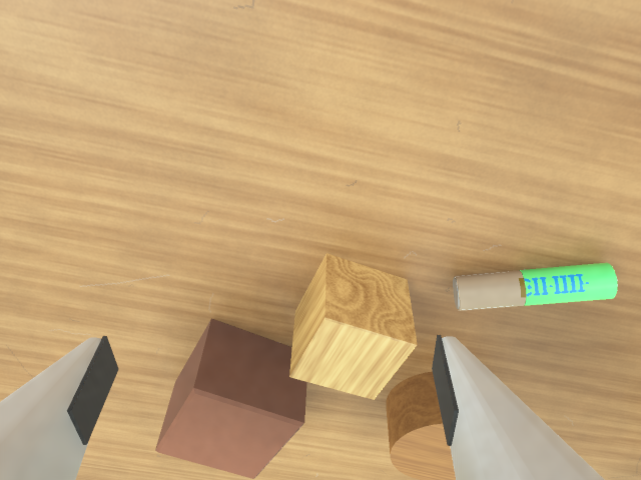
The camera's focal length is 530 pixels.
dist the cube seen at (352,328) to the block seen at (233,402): 4.6 centimeters
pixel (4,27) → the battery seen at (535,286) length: 14.9 centimeters
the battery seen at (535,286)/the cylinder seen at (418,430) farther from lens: the cylinder
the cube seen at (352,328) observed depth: 13.6 centimeters
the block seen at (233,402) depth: 15.5 centimeters
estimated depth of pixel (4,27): 11.8 centimeters
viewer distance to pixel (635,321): 17.0 centimeters
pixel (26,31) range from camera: 11.8 centimeters
